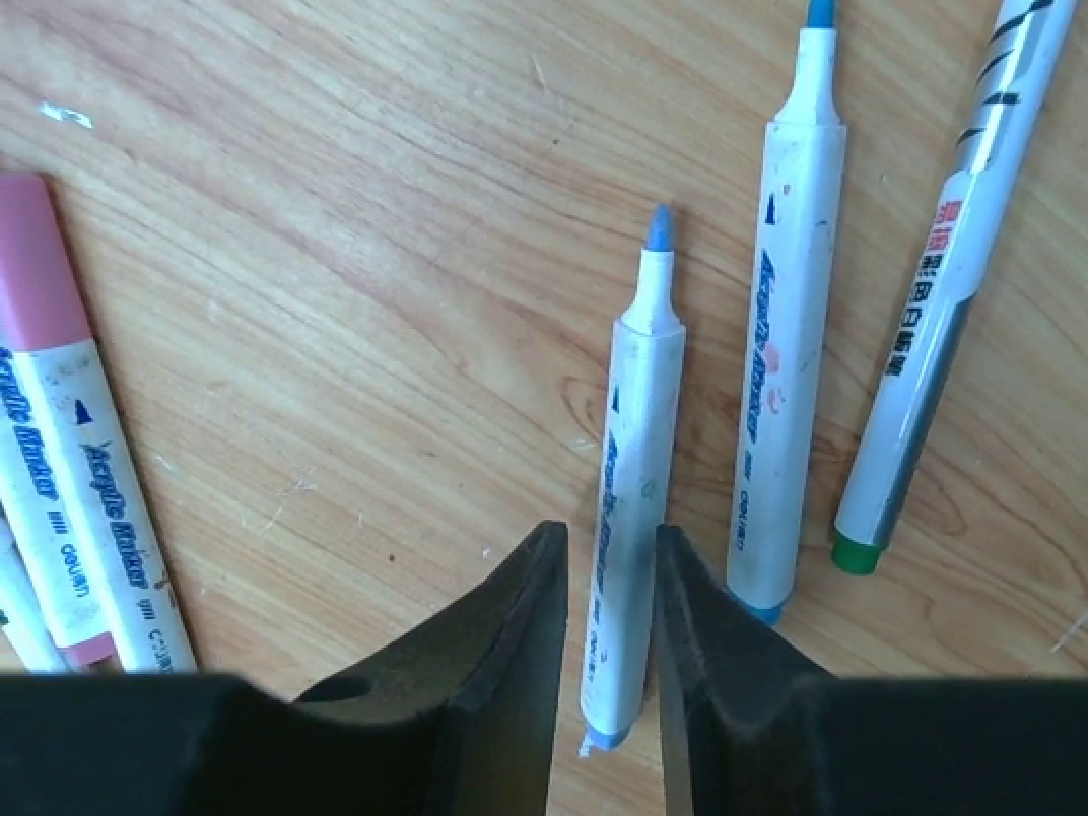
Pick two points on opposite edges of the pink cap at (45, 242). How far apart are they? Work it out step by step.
Physical span ≈ 2.9 cm
Endpoints: (45, 185), (45, 348)
Apparent span = 348 − 185 = 163 px
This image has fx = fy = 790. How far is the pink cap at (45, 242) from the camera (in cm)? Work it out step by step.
Distance = focal length × physical span / apparent span = 790 × 2.9 / 163 = 14.1 cm
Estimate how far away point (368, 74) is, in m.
0.130
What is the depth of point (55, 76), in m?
0.134
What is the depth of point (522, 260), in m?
0.140
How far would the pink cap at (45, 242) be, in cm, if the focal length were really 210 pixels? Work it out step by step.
Distance = focal length × physical span / apparent span = 210 × 2.9 / 163 = 3.7 cm
